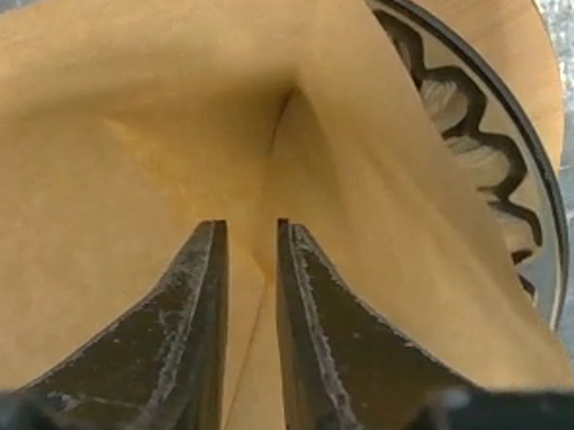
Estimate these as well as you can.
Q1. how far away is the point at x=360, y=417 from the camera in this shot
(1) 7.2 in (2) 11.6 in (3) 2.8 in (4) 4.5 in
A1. (3)

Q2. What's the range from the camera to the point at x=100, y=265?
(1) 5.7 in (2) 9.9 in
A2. (1)

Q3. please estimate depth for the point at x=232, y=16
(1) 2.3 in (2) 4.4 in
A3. (2)

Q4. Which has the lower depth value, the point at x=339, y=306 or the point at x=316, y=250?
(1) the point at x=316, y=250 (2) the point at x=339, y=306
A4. (2)

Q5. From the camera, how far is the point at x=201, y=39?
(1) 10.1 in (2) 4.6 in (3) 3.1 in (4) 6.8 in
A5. (2)

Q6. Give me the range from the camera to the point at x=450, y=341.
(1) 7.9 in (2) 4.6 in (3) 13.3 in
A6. (2)

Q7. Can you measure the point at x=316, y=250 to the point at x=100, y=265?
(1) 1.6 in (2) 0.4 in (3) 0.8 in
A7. (1)

